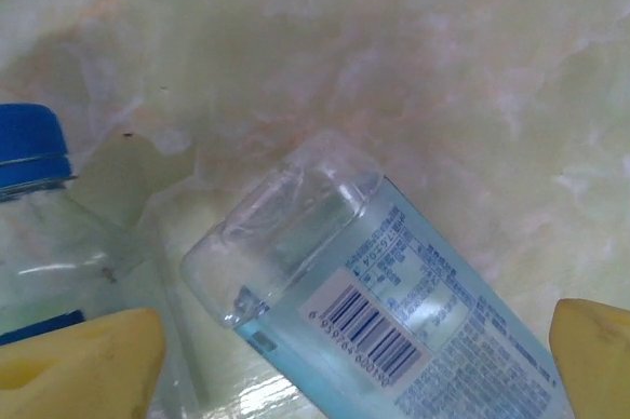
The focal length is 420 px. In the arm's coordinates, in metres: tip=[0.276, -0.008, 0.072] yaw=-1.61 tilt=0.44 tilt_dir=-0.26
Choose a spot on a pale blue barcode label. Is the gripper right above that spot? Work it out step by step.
Pale blue barcode label: pixel (369, 299)
Where the gripper would land: (353, 315)
Gap right in the image ~ 0.004 m
Gap up in the image ~ 0.003 m
Image right, in the arm's axes = (cos(yaw), sin(yaw)) = (cos(-1.61), sin(-1.61)) = (-0.039, -0.999)
Image up, in the arm's axes = (-sin(yaw), cos(yaw)) = (0.999, -0.039)
Move = gap right * image right + gap up * image up = 0.004 * (-0.039, -0.999) + 0.003 * (0.999, -0.039) = (0.003, -0.004) m
New position = tip + move = (0.276, -0.008) + (0.003, -0.004) = (0.279, -0.012) m
Distance to move = sqrt(0.003**2 + (-0.004)**2) = 0.005 m
Lined up (within 0.02 m)? 0.005 < 0.02, so yes
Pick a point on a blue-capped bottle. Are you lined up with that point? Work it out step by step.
Blue-capped bottle: pixel (32, 181)
Where the gripper would land: (353, 315)
Gap right in the image ~ -0.081 m
Gap up in the image ~ 0.032 m
Image right, in the arm's axes = (cos(yaw), sin(yaw)) = (cos(-1.61), sin(-1.61)) = (-0.039, -0.999)
Image up, in the arm's axes = (-sin(yaw), cos(yaw)) = (0.999, -0.039)
Move = gap right * image right + gap up * image up = -0.081 * (-0.039, -0.999) + 0.032 * (0.999, -0.039) = (0.035, 0.080) m
New position = tip + move = (0.276, -0.008) + (0.035, 0.080) = (0.311, 0.072) m
Distance to move = sqrt(0.035**2 + 0.080**2) = 0.087 m
Lined up (within 0.02 m)? 0.087 >= 0.02, so no
